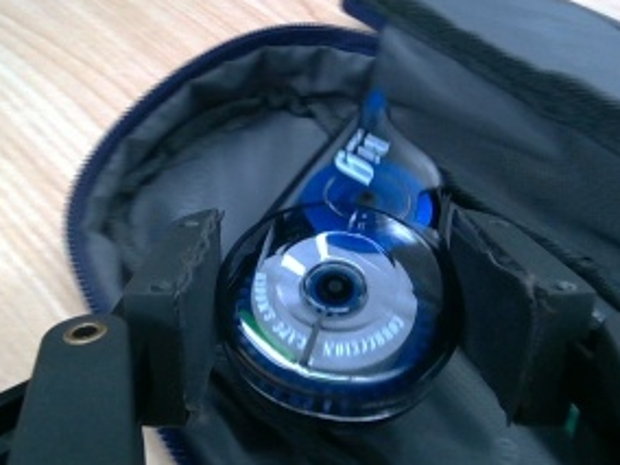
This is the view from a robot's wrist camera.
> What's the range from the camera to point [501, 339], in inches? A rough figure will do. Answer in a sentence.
The estimated depth of point [501, 339] from the camera is 3 in.
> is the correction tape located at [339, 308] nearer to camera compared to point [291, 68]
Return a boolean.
true
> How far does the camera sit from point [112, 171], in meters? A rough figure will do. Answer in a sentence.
Point [112, 171] lies at roughly 0.13 m from the camera.
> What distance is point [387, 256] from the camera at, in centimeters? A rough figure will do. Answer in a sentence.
Measured from the camera, point [387, 256] is 9 cm away.
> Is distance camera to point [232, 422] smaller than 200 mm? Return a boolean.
true
